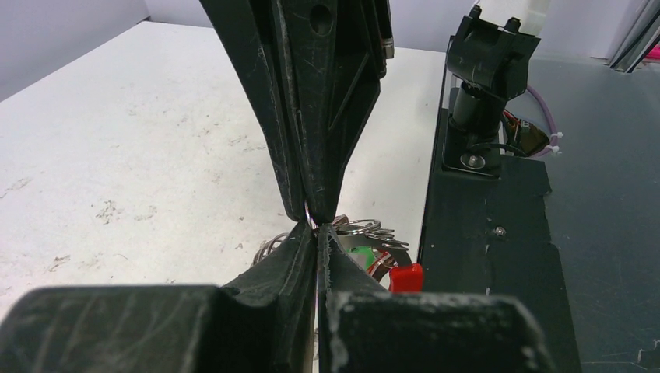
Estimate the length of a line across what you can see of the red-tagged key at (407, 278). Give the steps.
Real size ≈ 1.8 cm
Opposite edges: (390, 278), (423, 278)
Size in pixels = 423 − 390 = 33 px
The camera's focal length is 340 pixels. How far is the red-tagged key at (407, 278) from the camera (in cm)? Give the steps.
Depth = focal length × real size / size in pixels = 340 × 1.8 / 33 = 18.5 cm
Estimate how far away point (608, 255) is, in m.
0.336
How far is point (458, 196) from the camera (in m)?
0.393
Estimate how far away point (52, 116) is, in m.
0.522
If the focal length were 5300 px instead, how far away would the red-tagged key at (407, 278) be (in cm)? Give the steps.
Depth = focal length × real size / size in pixels = 5300 × 1.8 / 33 = 289.1 cm
